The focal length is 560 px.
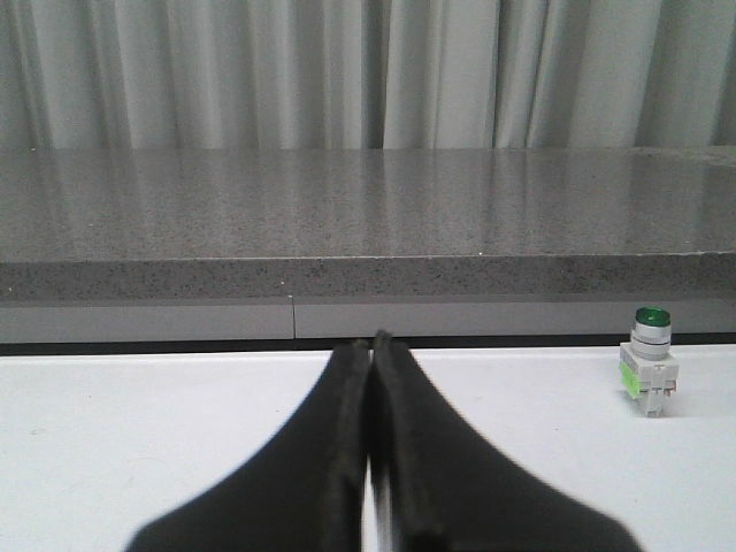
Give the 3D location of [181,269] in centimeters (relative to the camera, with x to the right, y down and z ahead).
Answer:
(-16.9, 1.7, 51.0)

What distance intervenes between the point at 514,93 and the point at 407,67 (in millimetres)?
210

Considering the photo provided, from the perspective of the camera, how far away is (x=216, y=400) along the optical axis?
1.533 feet

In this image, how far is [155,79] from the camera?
1.090 metres

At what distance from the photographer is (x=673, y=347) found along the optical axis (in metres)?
0.542

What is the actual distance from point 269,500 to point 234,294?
470mm

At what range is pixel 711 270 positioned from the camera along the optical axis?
1.690 feet

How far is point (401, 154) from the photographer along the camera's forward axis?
1.061 meters

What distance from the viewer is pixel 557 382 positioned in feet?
1.601

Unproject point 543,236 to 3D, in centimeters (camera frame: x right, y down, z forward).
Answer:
(17.4, -1.4, 56.5)

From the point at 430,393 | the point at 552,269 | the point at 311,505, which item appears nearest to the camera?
the point at 311,505

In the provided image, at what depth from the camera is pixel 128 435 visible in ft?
1.394

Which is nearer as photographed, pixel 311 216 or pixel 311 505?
pixel 311 505

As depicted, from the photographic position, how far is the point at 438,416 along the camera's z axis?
0.088 metres

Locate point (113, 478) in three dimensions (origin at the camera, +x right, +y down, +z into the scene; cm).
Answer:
(-17.2, 15.3, 38.2)

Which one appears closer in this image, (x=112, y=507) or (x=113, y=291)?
(x=112, y=507)

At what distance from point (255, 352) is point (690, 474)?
366 mm

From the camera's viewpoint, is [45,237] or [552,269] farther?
[45,237]

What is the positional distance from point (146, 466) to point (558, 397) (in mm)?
320

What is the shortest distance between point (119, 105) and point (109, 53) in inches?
3.74

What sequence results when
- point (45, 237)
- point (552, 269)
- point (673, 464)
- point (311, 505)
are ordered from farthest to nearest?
point (45, 237)
point (552, 269)
point (673, 464)
point (311, 505)

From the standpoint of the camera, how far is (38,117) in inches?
43.57

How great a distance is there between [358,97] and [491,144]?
28.1 cm
